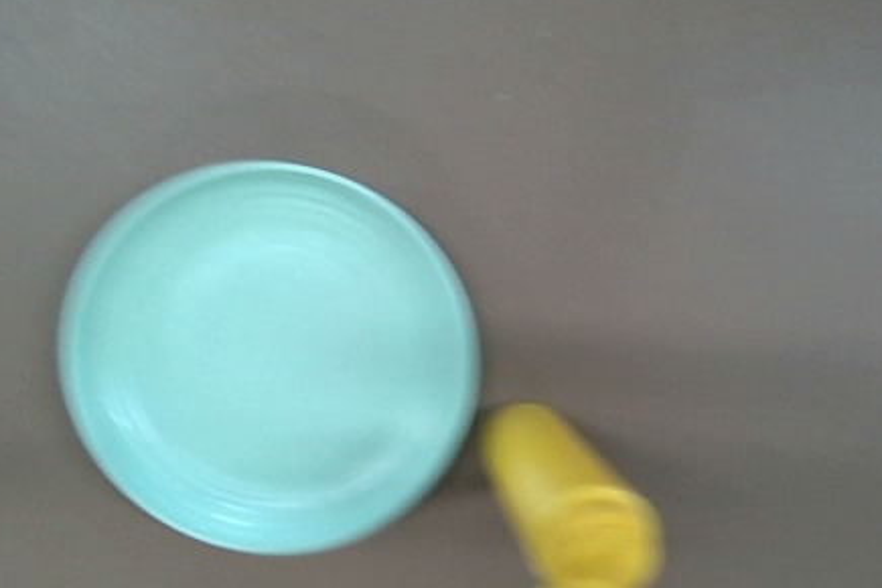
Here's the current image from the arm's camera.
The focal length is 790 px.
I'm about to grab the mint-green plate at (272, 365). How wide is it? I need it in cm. Maybe 20.4 centimeters.
